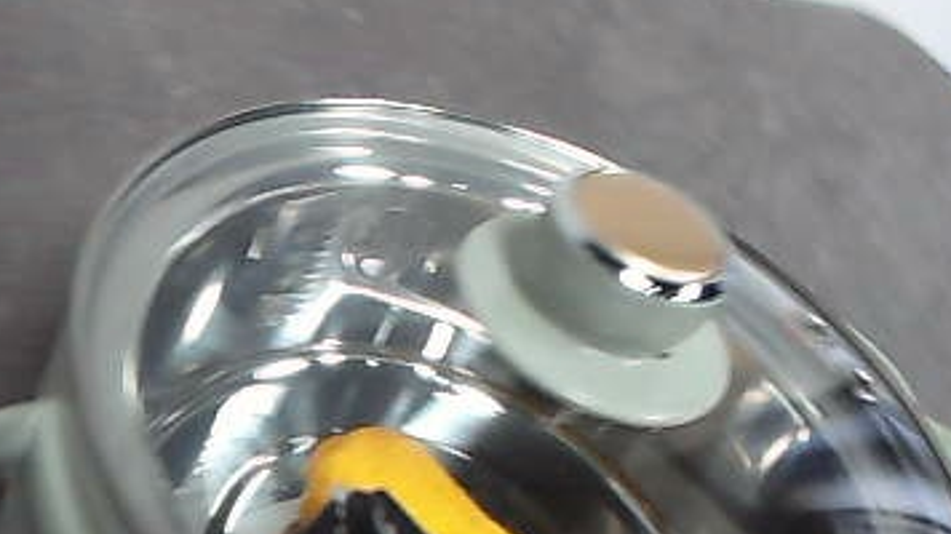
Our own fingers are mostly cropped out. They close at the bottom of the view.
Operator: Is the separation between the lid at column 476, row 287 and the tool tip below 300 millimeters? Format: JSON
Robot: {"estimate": true}
